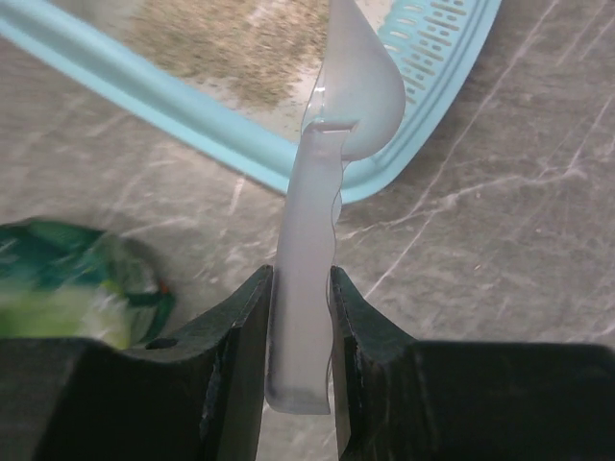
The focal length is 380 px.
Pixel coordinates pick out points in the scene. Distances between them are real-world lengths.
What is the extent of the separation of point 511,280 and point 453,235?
81 millimetres

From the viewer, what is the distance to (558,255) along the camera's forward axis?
41.5 cm

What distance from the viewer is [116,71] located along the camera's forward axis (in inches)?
11.94

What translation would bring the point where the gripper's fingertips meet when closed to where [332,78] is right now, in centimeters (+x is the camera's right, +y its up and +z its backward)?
(1.4, 9.1, -3.2)

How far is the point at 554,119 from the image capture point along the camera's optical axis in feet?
1.378

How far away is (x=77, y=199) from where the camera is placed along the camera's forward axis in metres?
0.449

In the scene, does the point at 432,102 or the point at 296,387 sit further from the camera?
the point at 432,102

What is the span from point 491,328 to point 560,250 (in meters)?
0.116

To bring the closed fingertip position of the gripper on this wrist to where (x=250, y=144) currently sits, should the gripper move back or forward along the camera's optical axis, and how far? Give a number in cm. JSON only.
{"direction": "forward", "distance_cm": 16.9}

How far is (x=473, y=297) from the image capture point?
0.419 meters

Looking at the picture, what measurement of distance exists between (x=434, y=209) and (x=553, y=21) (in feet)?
0.830

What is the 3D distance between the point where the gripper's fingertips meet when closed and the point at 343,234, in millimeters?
283

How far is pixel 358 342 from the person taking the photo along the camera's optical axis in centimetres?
7.6

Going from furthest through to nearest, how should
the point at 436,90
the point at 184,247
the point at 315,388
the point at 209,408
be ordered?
the point at 184,247 > the point at 436,90 > the point at 315,388 > the point at 209,408

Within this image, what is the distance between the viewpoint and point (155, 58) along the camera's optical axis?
1.449 feet

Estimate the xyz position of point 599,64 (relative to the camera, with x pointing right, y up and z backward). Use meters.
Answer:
(0.319, 0.184, -0.419)

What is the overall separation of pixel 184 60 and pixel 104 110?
4.53 inches

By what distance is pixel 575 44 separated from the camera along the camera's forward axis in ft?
1.382

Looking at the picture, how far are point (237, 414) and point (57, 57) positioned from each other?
40.7 centimetres

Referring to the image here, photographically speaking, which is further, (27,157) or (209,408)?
(27,157)

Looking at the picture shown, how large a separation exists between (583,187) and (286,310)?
0.423 metres

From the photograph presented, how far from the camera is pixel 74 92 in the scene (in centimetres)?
45.3

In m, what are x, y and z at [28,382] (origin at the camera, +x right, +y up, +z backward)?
(-0.024, -0.013, -0.031)

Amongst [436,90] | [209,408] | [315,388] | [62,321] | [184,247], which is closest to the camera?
[209,408]

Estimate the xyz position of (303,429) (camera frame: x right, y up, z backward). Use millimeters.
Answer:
(-13, -228, -425)

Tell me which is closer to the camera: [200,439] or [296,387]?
[200,439]

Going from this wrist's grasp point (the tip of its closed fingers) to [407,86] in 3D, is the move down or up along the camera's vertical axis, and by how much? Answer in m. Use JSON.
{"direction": "up", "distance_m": 0.140}
